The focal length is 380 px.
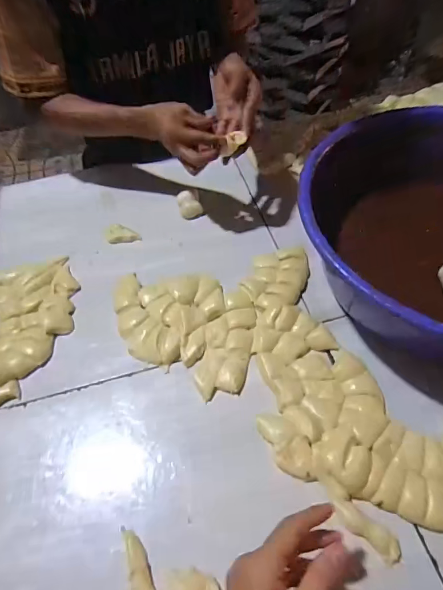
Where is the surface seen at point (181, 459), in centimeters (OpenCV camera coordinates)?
(-4.8, 19.7, 45.8)

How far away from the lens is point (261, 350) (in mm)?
524

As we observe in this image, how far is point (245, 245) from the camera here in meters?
0.80

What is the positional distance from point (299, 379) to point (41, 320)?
38.6cm

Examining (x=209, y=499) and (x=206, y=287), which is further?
(x=206, y=287)

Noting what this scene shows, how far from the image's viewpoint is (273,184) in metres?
0.73

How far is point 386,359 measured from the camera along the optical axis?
0.51 m

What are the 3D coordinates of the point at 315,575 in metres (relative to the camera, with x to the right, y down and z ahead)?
(0.071, 0.211, 0.288)

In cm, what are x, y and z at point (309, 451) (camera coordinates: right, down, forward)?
(10.0, 17.9, 43.7)

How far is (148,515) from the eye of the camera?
424mm

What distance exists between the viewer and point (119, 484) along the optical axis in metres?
0.45

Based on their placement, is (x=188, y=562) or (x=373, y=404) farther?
(x=373, y=404)

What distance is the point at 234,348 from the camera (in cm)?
52.7

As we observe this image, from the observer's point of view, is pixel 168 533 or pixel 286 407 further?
pixel 286 407

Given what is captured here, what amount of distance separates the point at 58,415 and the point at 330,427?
34.1 centimetres

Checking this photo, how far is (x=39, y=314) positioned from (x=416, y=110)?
2.234 feet

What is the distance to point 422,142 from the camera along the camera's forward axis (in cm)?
63.0

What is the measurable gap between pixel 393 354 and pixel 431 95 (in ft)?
2.19

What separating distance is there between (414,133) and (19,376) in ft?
2.35

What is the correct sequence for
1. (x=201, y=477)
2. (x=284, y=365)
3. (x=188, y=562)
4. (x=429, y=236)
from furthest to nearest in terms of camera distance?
(x=429, y=236)
(x=284, y=365)
(x=201, y=477)
(x=188, y=562)

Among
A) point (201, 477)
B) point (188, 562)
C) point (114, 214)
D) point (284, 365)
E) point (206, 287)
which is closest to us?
point (188, 562)

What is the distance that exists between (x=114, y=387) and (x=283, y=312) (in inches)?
10.04

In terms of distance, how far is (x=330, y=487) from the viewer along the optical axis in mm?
415
